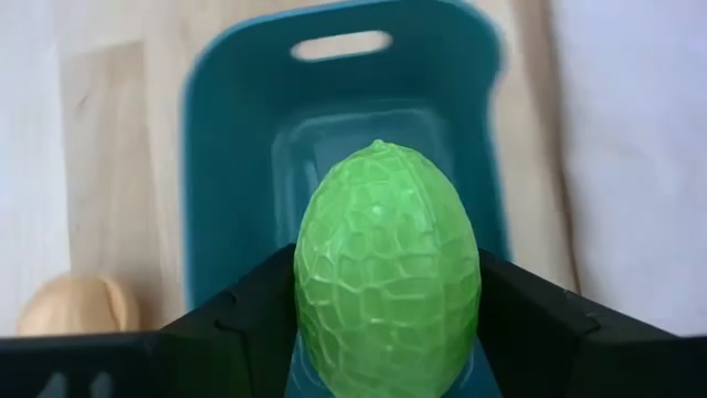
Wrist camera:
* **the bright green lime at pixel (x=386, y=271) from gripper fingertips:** 36 millimeters.
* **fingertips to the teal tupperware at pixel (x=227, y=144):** 73 millimeters.
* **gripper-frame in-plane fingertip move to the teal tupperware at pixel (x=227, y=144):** Left 58 millimeters and up 31 millimeters.
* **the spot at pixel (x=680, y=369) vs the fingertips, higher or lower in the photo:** Lower.
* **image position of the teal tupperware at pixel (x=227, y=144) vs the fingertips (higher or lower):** Higher.
